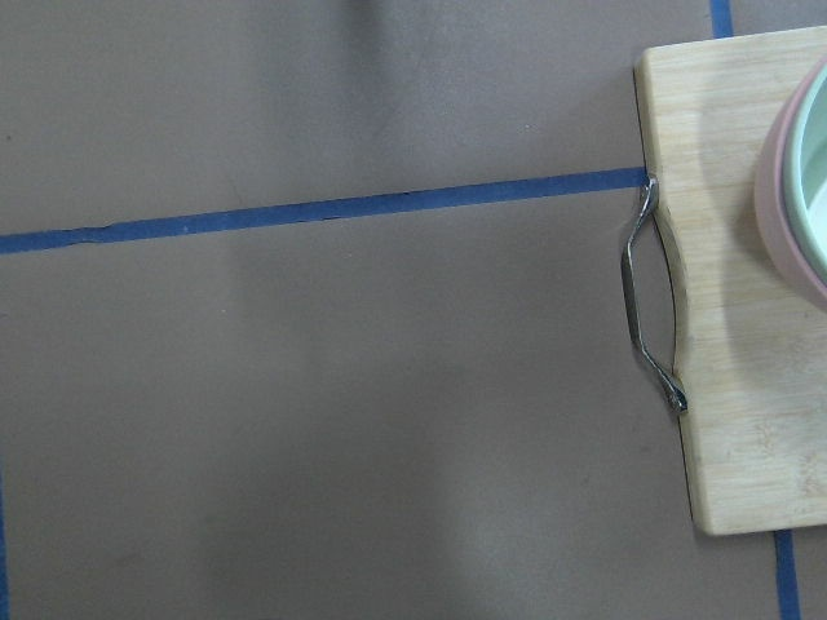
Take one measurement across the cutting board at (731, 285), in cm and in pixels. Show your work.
Real size ≈ 24.0 cm
Opposite edges: (731, 39), (731, 532)
Size in pixels = 532 - 39 = 493 px
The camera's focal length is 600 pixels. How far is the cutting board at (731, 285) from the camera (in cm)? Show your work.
Depth = focal length · real size / size in pixels = 600 · 24.0 / 493 = 29.2 cm
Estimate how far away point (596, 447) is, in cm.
30.3
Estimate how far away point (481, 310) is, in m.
0.308
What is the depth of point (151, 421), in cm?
31.4
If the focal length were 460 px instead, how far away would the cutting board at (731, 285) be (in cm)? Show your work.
Depth = focal length · real size / size in pixels = 460 · 24.0 / 493 = 22.4 cm
